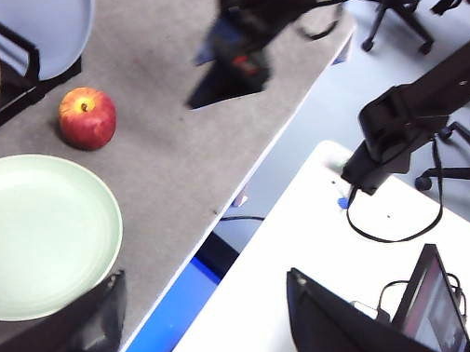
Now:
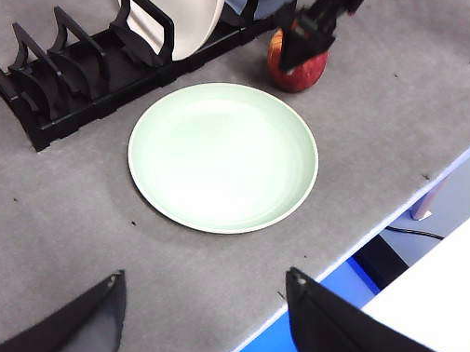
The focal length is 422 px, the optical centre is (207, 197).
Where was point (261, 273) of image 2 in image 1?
hidden
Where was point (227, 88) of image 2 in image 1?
[23, 159]
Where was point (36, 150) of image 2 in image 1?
out of view
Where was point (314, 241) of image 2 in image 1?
[129, 296]
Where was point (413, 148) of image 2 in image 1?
[202, 187]
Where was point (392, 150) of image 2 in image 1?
[185, 192]
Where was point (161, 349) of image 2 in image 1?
out of view
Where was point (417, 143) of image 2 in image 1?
[205, 182]
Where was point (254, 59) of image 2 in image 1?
[48, 119]
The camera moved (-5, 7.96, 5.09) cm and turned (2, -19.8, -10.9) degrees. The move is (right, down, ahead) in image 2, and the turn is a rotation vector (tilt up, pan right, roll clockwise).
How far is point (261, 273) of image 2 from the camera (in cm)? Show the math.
In image 1: hidden, so can't triangulate
Estimated depth ~ 40.2 cm
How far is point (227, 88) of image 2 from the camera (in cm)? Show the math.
In image 1: (23, 159)
Lens distortion: small
Corrected for the turn = (23, 159) rotated by (-2, 19.8, 10.9) degrees = (187, 158)
Parallax in y = 158 - 88 = 70 px
Pixels from centre = 158 - 197 = -39 px
Depth = (focal length * move down - pixels from centre * move ahead) / parallax = (422 * 7.96 - (-39) * 5.09) / 70 = (3359.12 - (-198.51)) / 70 = 3557.63 / 70 = 50.8 cm
